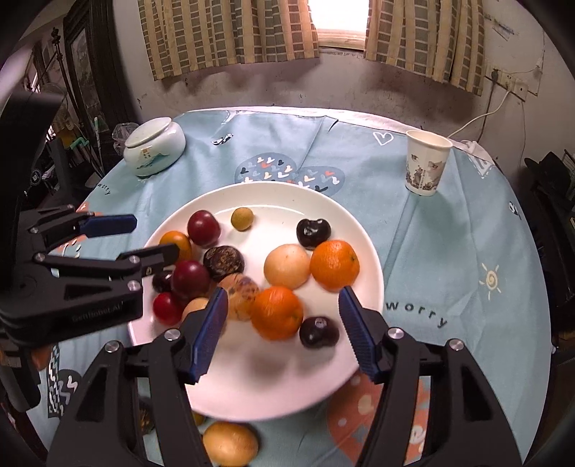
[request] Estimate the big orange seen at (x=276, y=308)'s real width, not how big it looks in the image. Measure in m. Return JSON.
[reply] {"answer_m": 0.041}
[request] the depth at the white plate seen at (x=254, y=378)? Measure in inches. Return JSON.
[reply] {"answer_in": 6.2}
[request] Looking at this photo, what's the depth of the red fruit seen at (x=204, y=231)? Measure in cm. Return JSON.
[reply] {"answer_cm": 22.7}
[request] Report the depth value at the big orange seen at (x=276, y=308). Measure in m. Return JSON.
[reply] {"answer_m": 0.161}
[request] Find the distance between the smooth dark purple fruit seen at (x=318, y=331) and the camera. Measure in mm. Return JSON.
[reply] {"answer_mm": 160}
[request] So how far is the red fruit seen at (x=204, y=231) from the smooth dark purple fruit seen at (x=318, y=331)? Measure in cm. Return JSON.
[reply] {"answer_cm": 15.3}
